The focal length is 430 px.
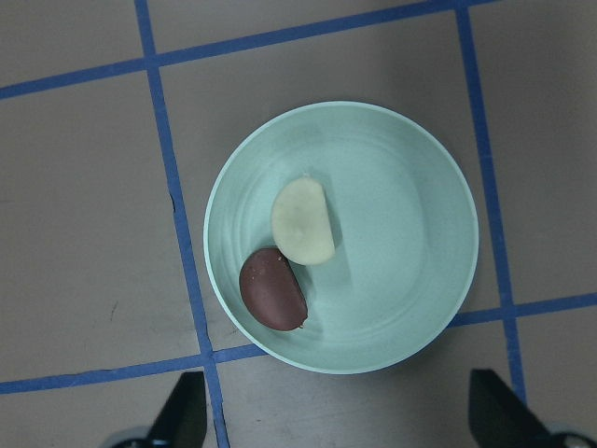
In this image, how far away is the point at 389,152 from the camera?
32.6 cm

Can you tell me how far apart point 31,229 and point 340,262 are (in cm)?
25.4

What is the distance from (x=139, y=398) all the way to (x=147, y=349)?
42 millimetres

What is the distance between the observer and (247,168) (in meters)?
0.324

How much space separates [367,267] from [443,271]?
5.6 cm

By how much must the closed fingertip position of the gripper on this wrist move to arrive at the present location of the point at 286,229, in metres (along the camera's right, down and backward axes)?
(-0.023, -0.054, -0.139)

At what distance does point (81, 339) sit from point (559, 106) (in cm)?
41.9

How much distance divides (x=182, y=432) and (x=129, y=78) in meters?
0.298

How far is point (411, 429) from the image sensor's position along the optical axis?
1.138 ft

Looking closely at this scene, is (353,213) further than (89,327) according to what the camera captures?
No

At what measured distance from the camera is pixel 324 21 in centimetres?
32.8

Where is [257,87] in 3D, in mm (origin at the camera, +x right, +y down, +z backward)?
(-35, -105, -334)

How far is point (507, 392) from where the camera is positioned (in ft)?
0.417

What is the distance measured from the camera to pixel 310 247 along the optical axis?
0.982 feet

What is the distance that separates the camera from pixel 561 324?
0.334 m

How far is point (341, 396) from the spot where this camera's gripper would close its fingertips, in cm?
20.5

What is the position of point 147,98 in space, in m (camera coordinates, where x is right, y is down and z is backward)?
(-0.122, -0.098, -0.339)

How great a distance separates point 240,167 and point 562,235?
251 millimetres

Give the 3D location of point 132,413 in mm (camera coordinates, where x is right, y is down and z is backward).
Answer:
(-141, 159, -358)

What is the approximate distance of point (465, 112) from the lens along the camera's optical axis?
32.8 centimetres

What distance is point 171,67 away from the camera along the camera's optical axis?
13.26 inches

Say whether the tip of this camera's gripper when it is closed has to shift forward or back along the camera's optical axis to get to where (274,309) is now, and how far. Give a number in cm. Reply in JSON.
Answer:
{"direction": "forward", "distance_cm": 14.2}

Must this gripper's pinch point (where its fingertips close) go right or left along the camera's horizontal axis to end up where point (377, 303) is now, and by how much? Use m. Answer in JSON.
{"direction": "right", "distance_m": 0.047}
